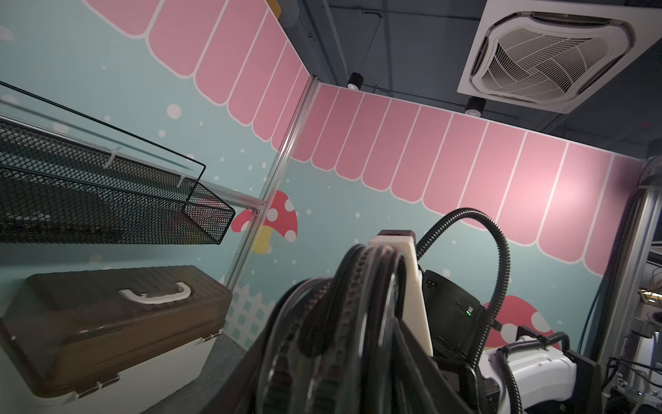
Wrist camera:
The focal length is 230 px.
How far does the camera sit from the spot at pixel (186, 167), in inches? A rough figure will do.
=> 23 inches
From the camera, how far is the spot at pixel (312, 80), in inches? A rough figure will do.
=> 36 inches
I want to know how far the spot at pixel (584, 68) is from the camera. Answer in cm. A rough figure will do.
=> 159 centimeters
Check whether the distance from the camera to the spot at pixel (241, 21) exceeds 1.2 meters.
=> no
